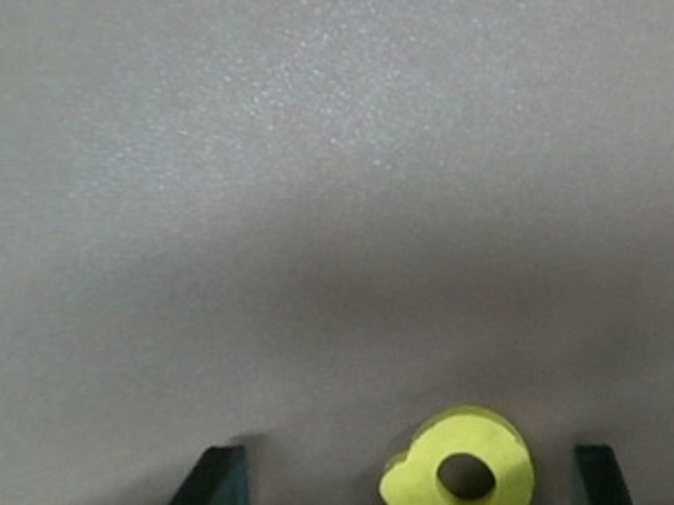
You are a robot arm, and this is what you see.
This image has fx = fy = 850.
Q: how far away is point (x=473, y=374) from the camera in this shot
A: About 16.6 cm.
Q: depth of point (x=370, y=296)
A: About 16.7 cm.
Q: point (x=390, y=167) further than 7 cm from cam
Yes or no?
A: Yes.
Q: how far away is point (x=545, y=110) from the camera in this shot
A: About 16.0 cm.
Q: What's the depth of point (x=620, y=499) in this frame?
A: About 13.4 cm.
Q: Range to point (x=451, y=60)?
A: About 16.1 cm.
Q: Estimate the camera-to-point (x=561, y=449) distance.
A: About 16.6 cm.
